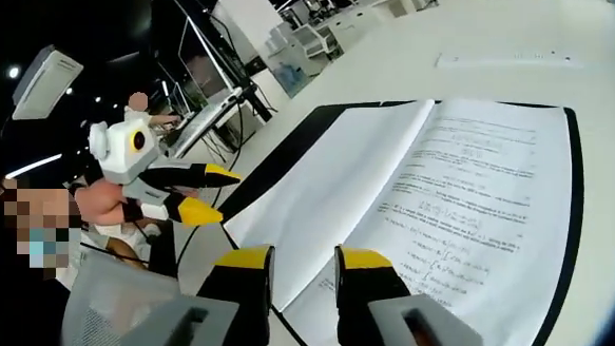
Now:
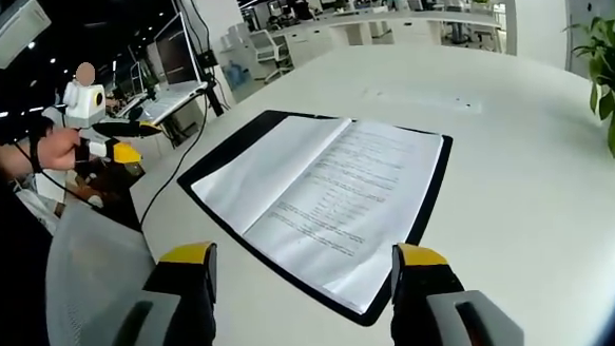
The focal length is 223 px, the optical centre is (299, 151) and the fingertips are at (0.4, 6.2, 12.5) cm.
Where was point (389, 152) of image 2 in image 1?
[504, 147]
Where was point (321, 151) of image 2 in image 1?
[403, 155]
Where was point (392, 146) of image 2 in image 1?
[506, 136]
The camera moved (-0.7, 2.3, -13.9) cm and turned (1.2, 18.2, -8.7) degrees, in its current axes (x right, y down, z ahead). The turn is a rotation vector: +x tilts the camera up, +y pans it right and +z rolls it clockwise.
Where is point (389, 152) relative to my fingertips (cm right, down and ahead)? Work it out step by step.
Same point in image 1: (504, 147)
Lens distortion: too large to triangulate
Estimated depth ≈ 32.8 cm
Right of the camera ≈ 14.0 cm
Down from the camera ≈ 0.2 cm
From the fingertips = (right, down, depth) − fingertips = (14.0, 0.2, 32.8) − (0.4, 6.2, 12.5) = (13.6, -6.0, 20.3) cm
If I closed now, would that point be between the fingertips? no
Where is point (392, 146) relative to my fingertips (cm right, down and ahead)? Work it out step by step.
Same point in image 1: (506, 136)
Lens distortion: too large to triangulate
Estimated depth ≈ 33.8 cm
Right of the camera ≈ 15.0 cm
Down from the camera ≈ -0.9 cm
From the fingertips = (right, down, depth) − fingertips = (15.0, -0.9, 33.8) − (0.4, 6.2, 12.5) = (14.6, -7.1, 21.3) cm
If I closed now, would that point be between the fingertips? no
